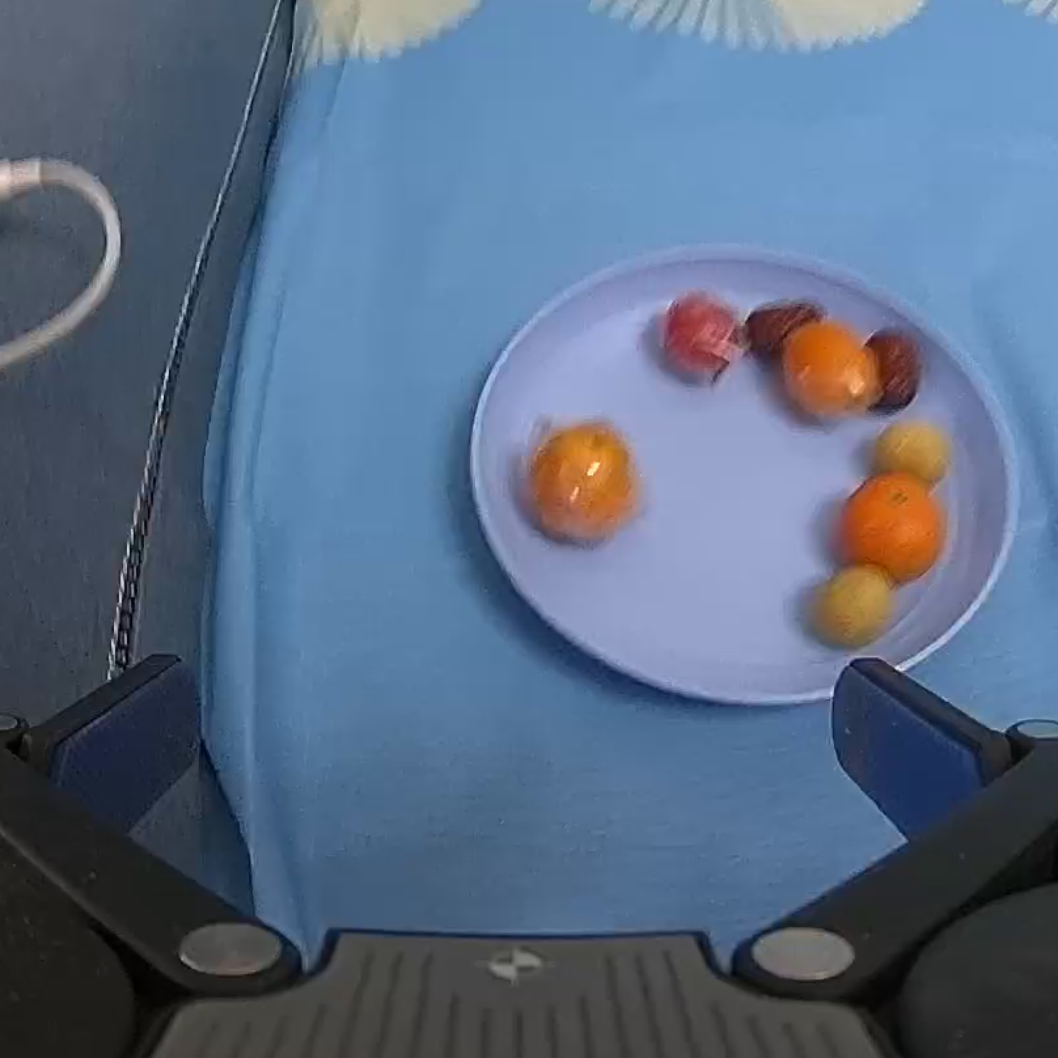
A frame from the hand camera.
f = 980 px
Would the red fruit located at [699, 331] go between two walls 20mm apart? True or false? false
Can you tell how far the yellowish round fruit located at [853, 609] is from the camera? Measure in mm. 306mm
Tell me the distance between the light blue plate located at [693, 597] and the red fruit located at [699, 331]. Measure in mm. 109mm
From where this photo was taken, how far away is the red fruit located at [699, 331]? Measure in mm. 381mm
